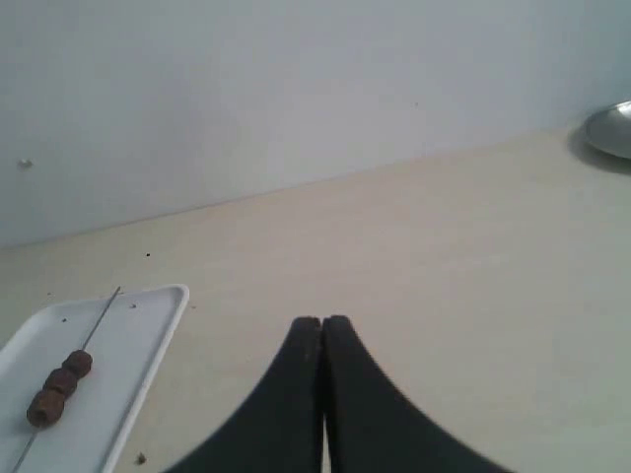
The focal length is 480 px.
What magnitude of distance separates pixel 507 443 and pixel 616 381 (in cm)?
8.6

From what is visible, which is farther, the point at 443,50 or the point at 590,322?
the point at 443,50

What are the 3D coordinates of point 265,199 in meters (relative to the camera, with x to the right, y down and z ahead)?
(-0.067, -0.024, 0.677)

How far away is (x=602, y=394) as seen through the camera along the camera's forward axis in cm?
30.8

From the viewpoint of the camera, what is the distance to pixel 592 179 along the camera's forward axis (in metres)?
0.527

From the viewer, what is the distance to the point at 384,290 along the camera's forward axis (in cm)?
44.6

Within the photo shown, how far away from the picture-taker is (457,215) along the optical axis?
52.7 cm

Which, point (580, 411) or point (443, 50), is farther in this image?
point (443, 50)

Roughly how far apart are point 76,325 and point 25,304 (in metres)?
0.108

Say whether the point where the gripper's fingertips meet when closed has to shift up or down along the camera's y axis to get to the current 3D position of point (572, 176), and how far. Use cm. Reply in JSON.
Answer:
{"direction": "up", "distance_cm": 7.8}

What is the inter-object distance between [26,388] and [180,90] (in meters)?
0.380

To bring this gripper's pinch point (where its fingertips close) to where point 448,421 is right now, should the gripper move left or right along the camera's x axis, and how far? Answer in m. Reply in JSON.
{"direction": "right", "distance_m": 0.085}

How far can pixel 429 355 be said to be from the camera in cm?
36.7

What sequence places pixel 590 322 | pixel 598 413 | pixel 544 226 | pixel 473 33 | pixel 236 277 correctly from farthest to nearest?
pixel 473 33, pixel 236 277, pixel 544 226, pixel 590 322, pixel 598 413

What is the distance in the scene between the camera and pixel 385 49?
0.593 meters

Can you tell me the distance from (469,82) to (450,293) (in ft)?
1.026

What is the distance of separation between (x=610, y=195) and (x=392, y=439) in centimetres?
51.6

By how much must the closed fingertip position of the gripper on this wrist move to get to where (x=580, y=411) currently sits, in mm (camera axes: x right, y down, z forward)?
(162, 86, 182)

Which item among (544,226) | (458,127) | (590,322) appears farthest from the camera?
(458,127)

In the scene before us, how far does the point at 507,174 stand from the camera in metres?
0.581

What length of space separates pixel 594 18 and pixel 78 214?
2.414 ft

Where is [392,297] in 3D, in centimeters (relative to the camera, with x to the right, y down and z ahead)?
(7.1, 7.2, 43.5)

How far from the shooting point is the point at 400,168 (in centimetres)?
66.2

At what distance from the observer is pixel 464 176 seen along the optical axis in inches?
23.63

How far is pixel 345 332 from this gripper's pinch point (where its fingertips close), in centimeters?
1.7

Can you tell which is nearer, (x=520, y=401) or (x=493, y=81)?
(x=520, y=401)

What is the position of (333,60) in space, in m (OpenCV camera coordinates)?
(0.025, -0.193, 0.602)
